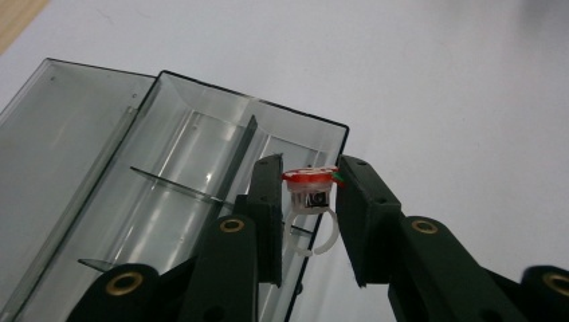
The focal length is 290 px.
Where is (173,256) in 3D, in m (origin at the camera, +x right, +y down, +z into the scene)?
(-0.071, 0.061, 0.186)

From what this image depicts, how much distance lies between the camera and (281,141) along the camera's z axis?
0.212 meters

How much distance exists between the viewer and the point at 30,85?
0.758ft

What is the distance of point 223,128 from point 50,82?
0.148 metres

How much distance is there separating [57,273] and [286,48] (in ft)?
0.742

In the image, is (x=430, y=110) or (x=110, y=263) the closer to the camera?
(x=110, y=263)

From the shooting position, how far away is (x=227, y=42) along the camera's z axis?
245 millimetres

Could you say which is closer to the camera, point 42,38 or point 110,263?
point 110,263

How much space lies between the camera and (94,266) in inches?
6.59

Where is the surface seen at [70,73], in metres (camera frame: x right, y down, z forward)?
(-0.172, -0.071, 0.231)

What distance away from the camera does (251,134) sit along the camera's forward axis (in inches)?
8.16

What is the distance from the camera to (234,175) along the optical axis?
0.201 meters

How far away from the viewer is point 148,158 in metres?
0.206

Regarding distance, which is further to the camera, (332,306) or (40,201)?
(40,201)

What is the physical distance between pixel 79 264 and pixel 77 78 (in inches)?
5.63

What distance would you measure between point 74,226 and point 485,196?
0.830ft

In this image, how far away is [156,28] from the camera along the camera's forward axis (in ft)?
0.824

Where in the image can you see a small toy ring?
[309, 201]
